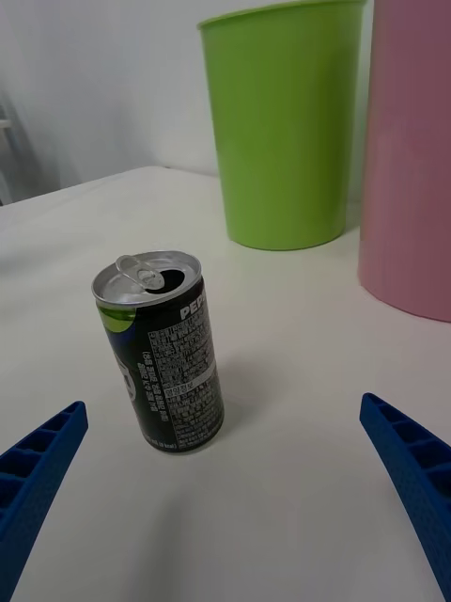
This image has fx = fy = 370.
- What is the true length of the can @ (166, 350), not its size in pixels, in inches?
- 4.4 in.
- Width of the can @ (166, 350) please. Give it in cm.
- 4.8 cm.
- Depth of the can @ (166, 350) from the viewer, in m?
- 0.169 m.
